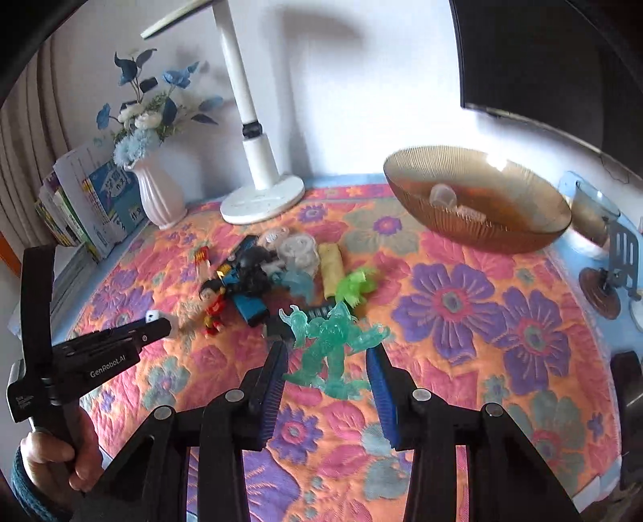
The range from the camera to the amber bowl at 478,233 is 19.5 cm.
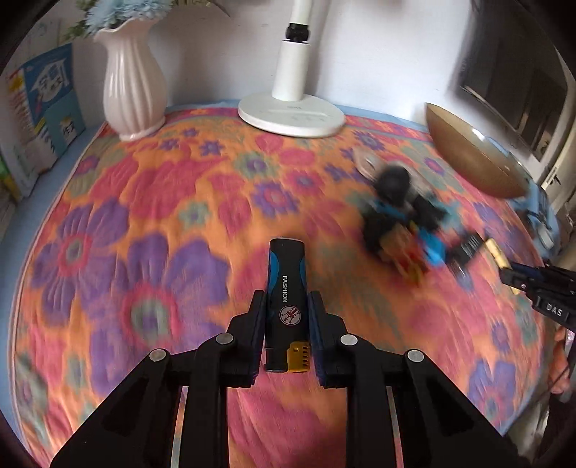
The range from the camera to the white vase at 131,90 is 16.8 cm.
